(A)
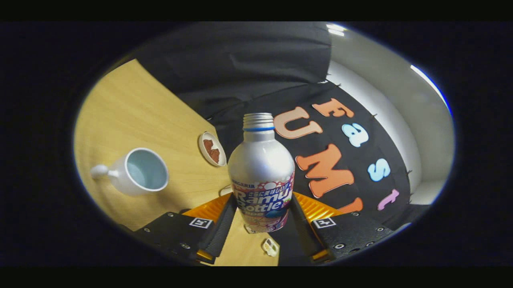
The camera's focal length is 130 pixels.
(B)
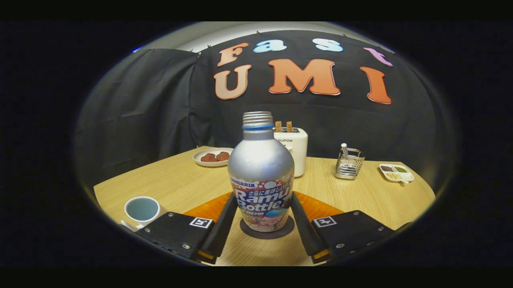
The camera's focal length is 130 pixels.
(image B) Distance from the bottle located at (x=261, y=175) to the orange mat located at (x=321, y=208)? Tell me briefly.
Around 6.8 centimeters, point to point.
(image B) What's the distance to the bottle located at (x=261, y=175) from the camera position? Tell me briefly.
About 10.2 centimeters.
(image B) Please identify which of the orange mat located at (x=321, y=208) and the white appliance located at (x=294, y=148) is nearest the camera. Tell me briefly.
It's the orange mat.
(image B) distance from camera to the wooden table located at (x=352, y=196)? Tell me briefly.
That's 26.2 centimeters.
